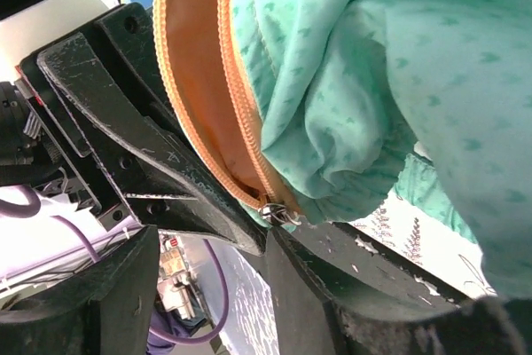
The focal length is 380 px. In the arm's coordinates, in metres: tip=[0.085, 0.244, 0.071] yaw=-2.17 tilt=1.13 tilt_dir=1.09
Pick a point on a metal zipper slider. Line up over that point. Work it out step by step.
Metal zipper slider: at (276, 211)
Spot straight below the gripper: (240, 222)
Error right in the image ~ 0.012 m
Error up in the image ~ 0.023 m
Image right, in the arm's axes = (cos(yaw), sin(yaw)) = (cos(-2.17), sin(-2.17)) = (-0.564, -0.826)
Image up, in the arm's axes = (-sin(yaw), cos(yaw)) = (0.826, -0.564)
Move = error right * image right + error up * image up = 0.012 * (-0.564, -0.826) + 0.023 * (0.826, -0.564) = (0.012, -0.023) m
Goal = tip + move = (0.085, 0.244) + (0.012, -0.023) = (0.097, 0.221) m
Distance to move = sqrt(0.012**2 + (-0.023)**2) = 0.026 m
Lined up before moving (within 0.02 m)? 0.026 >= 0.02, so no
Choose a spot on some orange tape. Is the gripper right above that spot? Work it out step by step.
Orange tape: at (239, 97)
Spot straight below the gripper: (240, 222)
Error right in the image ~ -0.007 m
Error up in the image ~ 0.060 m
Image right, in the arm's axes = (cos(yaw), sin(yaw)) = (cos(-2.17), sin(-2.17)) = (-0.564, -0.826)
Image up, in the arm's axes = (-sin(yaw), cos(yaw)) = (0.826, -0.564)
Move = error right * image right + error up * image up = -0.007 * (-0.564, -0.826) + 0.060 * (0.826, -0.564) = (0.054, -0.028) m
Goal = tip + move = (0.085, 0.244) + (0.054, -0.028) = (0.139, 0.216) m
Distance to move = sqrt(0.054**2 + (-0.028)**2) = 0.061 m
Lined up (within 0.02 m)? 0.061 >= 0.02, so no
